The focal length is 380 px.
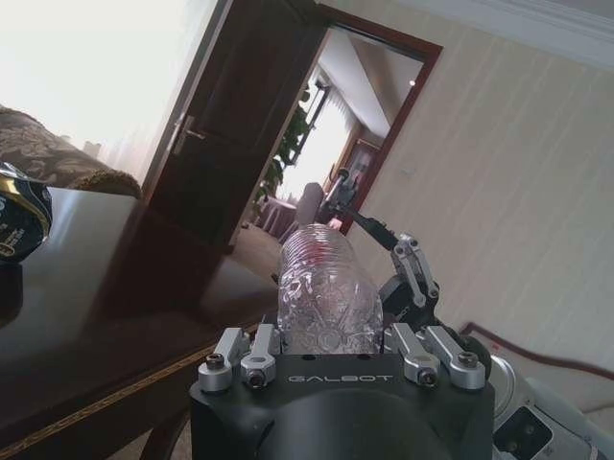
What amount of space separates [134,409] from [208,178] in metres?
2.190

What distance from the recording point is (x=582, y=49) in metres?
2.016

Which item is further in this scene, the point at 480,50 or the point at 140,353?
the point at 480,50

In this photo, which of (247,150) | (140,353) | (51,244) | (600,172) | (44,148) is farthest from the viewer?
(247,150)

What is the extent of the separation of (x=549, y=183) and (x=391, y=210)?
0.891 metres

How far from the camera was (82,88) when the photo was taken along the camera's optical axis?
86.08 inches

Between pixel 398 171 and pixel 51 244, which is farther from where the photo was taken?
pixel 398 171

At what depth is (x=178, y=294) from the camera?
21.45 inches

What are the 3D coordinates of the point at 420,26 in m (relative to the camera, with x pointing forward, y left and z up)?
(2.333, -0.703, 1.298)

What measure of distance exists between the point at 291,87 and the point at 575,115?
68.28 inches

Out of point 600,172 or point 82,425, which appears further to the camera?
point 600,172

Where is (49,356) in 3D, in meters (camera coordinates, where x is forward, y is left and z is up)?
(0.324, 0.225, -0.107)

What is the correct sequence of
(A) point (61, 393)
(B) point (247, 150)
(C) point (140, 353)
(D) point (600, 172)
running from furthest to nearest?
1. (B) point (247, 150)
2. (D) point (600, 172)
3. (C) point (140, 353)
4. (A) point (61, 393)

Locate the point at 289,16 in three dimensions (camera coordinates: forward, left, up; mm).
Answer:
(2299, 115, 1336)

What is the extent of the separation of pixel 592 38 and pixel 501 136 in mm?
641

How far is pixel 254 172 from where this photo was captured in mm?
2762

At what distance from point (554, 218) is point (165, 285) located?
2.235m

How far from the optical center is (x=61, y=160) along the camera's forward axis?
47.81 inches

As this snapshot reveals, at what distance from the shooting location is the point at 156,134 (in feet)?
7.083

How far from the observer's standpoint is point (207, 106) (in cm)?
215.0

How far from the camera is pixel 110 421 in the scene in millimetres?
328

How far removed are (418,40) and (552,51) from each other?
2.426 feet

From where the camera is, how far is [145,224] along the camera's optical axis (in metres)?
0.747
